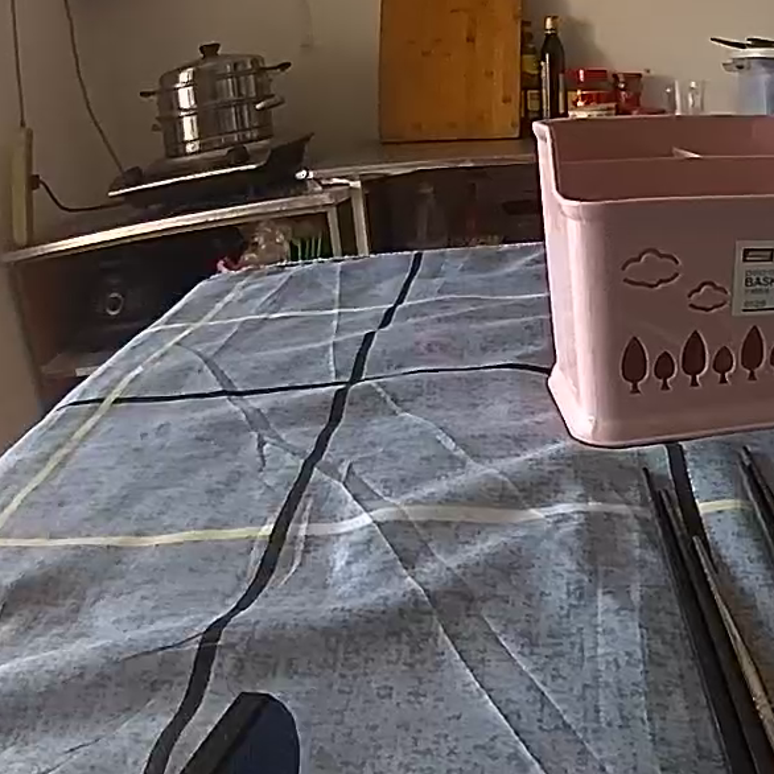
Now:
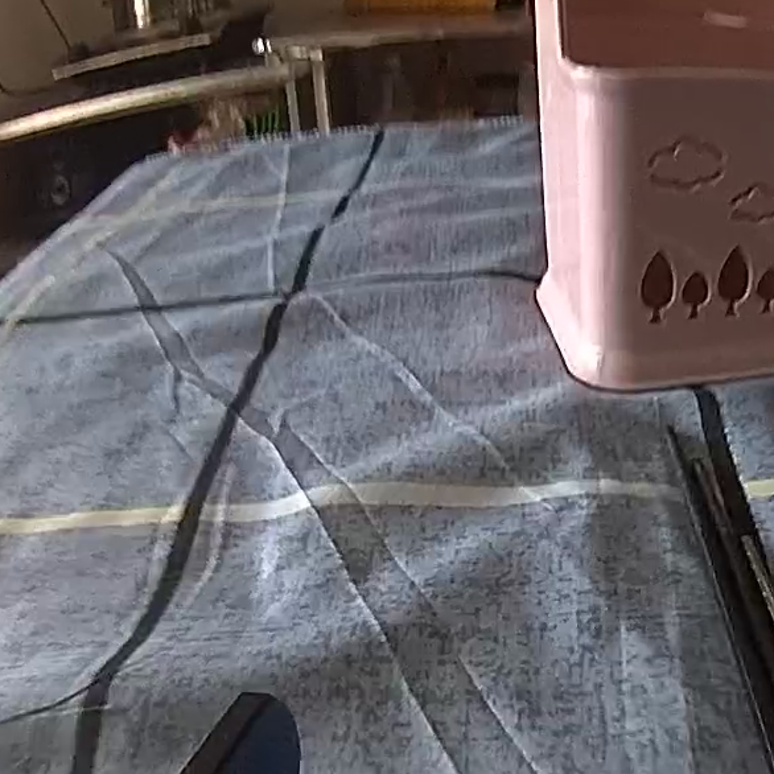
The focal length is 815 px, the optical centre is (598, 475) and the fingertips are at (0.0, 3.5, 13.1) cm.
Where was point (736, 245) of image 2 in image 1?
[694, 330]
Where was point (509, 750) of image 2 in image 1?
[513, 666]
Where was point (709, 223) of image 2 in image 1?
[672, 314]
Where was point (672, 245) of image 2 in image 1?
[644, 332]
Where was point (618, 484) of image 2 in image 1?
[602, 505]
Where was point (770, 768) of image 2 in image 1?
[701, 678]
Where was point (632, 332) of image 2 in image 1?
[616, 402]
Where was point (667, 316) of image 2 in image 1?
[644, 388]
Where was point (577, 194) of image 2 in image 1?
[572, 300]
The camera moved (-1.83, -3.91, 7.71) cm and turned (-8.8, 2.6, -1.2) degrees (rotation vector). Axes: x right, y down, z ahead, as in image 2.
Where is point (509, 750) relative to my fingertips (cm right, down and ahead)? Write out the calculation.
Same point in image 1: (513, 666)
Lens distortion: small
Corrected for the turn = (513, 666) rotated by (8.8, -2.6, 1.2) degrees = (475, 536)
Disparity in y = 536 - 750 = -214 px
Pixels from centre = 536 - 475 = 61 px
Depth = (focal length · move down - pixels from centre · move ahead) / disparity = (815 · (-3.91) - 61 · 7.71) / (-214) = (-3186.65 - 470.31) / (-214) = -3656.96 / (-214) = 17.1 cm
Right of the camera ≈ -2.0 cm
Down from the camera ≈ 6.0 cm
Offset = (right, down, depth) - fingertips = (-2.0, 6.0, 17.1) - (0.0, 3.5, 13.1) = (-2.0, 2.5, 4.0) cm
Between the fingers? no
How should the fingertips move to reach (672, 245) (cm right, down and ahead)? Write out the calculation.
Same point in image 1: (644, 332)
Lens distortion: small
Corrected for the turn = (644, 332) rotated by (8.8, -2.6, 1.2) degrees = (612, 199)
Disparity in x = 612 - 672 = -60 px
Pixels from centre = 612 - 598 = 14 px
Depth = (focal length · move right - pixels from centre · move ahead) / disparity = (815 · (-1.83) - 14 · 7.71) / (-60) = (-1491.45 - 107.94) / (-60) = -1599.39 / (-60) = 26.7 cm
Right of the camera ≈ 2.5 cm
Down from the camera ≈ -7.8 cm
Offset = (right, down, depth) - fingertips = (2.5, -7.8, 26.7) - (0.0, 3.5, 13.1) = (2.5, -11.3, 13.6) cm
Between the fingers? no
